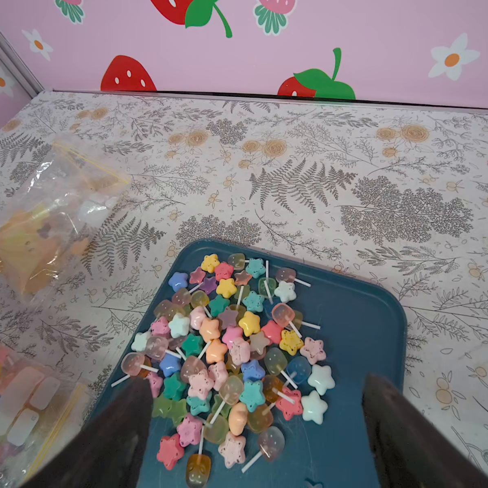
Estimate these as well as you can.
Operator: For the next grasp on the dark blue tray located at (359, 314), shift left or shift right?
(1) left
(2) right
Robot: (2)
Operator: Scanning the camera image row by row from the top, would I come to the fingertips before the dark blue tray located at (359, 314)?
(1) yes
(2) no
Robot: (2)
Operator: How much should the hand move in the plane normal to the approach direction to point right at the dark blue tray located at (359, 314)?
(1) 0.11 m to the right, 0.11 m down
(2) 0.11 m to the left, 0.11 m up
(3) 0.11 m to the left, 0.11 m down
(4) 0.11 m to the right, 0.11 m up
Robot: (1)
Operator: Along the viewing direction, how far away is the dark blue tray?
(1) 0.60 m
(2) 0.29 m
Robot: (2)
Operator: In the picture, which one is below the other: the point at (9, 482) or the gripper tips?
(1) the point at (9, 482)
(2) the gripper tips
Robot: (1)
